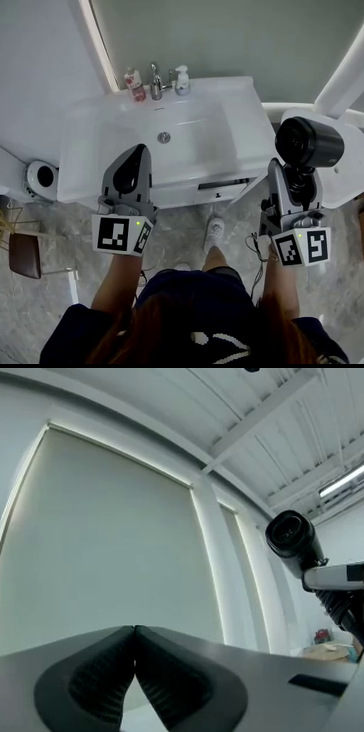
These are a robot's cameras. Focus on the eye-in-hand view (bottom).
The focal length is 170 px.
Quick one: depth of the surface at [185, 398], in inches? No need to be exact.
It's roughly 54 inches from the lens.
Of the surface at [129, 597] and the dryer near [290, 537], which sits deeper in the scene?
The surface at [129, 597] is the more distant one.
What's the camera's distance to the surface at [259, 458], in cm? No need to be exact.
The depth is 236 centimetres.
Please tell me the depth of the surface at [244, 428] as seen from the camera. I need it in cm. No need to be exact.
Somewhere near 171 centimetres.
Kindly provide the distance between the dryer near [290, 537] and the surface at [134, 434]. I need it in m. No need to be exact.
approx 1.67 metres
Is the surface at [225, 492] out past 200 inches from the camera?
no
